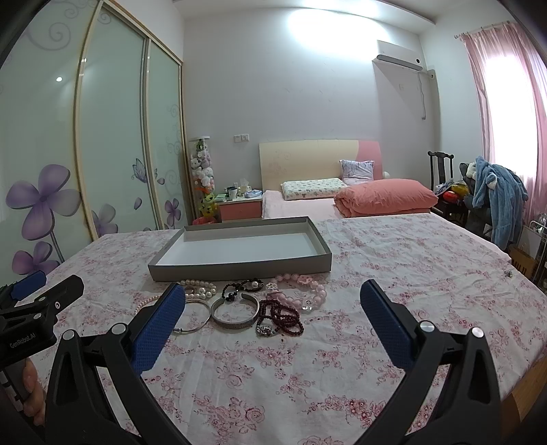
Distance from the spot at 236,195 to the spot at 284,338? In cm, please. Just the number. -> 211
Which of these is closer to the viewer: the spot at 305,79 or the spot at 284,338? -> spot at 284,338
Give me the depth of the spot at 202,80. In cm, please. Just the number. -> 203
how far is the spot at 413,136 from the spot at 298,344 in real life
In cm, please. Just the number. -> 314
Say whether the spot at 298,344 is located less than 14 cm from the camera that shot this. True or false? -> false
